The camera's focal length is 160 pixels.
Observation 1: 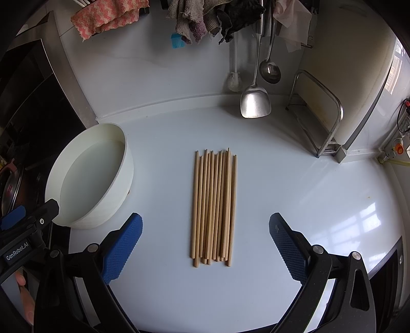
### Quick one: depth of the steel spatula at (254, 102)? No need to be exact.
38 cm

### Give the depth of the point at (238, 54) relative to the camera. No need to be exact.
33 cm

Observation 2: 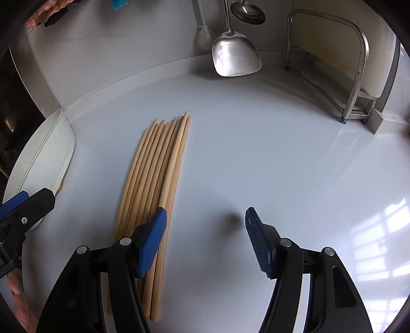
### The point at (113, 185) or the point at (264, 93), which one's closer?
the point at (113, 185)

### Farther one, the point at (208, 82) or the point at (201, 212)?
the point at (208, 82)

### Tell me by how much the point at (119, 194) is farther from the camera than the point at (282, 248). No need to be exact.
9 cm

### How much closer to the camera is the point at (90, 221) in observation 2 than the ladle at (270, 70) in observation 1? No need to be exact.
17 cm

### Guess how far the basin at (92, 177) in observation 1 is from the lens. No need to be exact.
32 cm

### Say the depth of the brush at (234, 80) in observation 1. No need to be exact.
39 cm

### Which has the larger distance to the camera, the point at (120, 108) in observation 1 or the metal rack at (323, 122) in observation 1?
the point at (120, 108) in observation 1

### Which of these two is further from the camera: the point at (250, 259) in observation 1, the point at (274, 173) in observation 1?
the point at (274, 173) in observation 1

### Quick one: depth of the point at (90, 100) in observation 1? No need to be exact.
37 cm

